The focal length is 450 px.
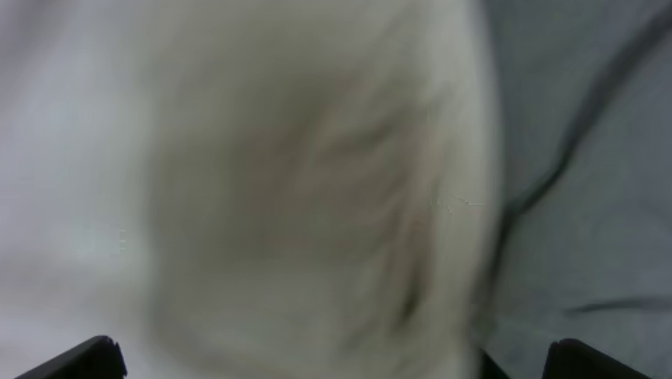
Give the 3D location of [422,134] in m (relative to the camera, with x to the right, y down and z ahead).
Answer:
(0.041, -0.026, 0.214)

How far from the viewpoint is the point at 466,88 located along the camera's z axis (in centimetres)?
20.8

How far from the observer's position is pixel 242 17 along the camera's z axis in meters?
0.207

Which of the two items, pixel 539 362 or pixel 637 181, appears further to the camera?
pixel 539 362

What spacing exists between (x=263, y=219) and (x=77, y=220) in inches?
3.48

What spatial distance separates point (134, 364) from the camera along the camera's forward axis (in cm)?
23.2

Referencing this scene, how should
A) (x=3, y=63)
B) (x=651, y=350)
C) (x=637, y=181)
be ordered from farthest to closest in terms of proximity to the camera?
(x=651, y=350) → (x=637, y=181) → (x=3, y=63)

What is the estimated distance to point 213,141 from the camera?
0.710 feet

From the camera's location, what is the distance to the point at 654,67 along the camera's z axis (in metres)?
0.211

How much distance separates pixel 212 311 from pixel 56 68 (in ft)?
0.445

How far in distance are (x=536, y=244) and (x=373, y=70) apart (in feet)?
0.390

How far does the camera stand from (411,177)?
22.1cm

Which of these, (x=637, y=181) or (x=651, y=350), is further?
(x=651, y=350)

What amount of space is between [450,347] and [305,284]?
0.086 meters

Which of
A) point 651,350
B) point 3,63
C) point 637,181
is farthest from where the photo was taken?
point 651,350

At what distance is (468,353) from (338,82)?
15.9 cm

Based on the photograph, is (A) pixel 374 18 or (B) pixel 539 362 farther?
(B) pixel 539 362

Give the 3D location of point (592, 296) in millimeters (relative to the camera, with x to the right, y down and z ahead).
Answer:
(133, 56, 234)

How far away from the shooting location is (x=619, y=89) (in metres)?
0.212

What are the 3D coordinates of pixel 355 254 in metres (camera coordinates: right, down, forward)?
(0.010, 0.033, 0.233)

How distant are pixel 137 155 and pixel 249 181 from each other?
0.054 metres

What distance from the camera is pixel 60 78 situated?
200 millimetres

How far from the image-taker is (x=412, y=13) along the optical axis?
0.200m
